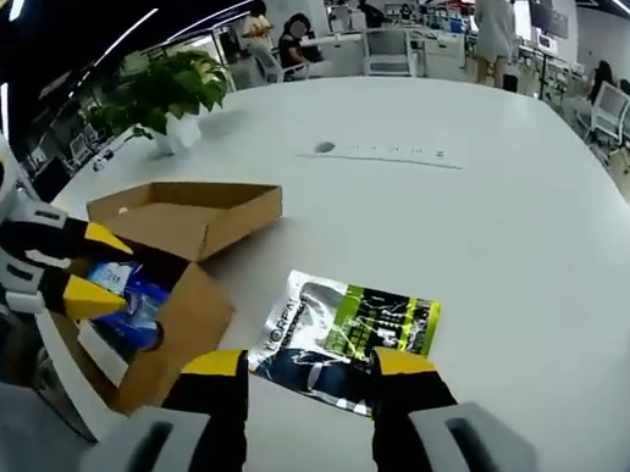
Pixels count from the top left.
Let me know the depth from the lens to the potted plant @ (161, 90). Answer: Roughly 47.8 cm.
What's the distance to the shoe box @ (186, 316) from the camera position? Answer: Roughly 19.4 cm.
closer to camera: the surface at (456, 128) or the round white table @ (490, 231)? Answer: The round white table @ (490, 231).
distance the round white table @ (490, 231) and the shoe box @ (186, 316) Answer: Roughly 34.7 cm.
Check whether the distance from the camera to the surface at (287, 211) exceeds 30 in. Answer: No.
